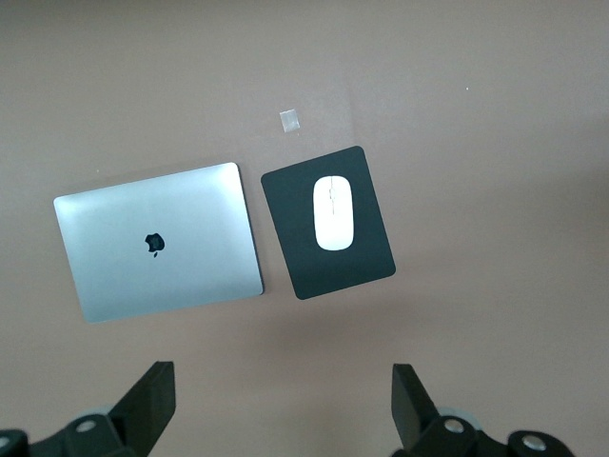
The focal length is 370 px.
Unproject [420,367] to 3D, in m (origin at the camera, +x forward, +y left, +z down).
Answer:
(0.593, -0.182, 0.217)

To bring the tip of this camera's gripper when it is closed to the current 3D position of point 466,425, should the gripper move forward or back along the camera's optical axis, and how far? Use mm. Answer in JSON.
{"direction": "back", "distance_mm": 61}

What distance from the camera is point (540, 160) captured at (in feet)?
1.776

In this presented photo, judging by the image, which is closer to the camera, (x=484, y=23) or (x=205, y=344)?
(x=484, y=23)

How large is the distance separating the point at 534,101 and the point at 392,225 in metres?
0.270

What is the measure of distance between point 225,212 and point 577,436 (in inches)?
26.32

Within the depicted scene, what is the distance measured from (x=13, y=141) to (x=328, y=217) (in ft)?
1.685

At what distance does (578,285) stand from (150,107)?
71.1 cm

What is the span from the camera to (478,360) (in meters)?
0.587

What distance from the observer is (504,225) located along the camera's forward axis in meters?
0.557

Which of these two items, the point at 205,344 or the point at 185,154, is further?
the point at 205,344

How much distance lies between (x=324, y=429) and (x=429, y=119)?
526 millimetres

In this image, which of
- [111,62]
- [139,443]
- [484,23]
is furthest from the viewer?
[111,62]

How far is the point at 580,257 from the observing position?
1.826ft

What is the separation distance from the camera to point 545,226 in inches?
21.79

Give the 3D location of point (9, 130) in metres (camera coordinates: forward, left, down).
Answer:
(0.579, 0.472, -0.161)

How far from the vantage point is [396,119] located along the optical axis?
54.5cm

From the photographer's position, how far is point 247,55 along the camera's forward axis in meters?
0.544

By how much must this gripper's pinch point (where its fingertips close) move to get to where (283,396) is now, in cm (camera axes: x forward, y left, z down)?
(44.9, 3.0, 21.1)

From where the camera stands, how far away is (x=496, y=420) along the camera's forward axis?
59.8 centimetres

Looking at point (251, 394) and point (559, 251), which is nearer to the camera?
point (559, 251)

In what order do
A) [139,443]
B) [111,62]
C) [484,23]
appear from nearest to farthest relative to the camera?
[139,443] < [484,23] < [111,62]

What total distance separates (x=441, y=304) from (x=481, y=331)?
0.079 meters

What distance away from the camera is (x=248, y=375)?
611 millimetres

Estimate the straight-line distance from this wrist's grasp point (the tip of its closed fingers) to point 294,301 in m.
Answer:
0.428

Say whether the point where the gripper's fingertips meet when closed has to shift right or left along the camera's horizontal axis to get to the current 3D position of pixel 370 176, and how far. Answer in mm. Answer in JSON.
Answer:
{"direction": "right", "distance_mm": 106}

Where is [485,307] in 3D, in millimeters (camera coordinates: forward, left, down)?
(575, -279, 117)
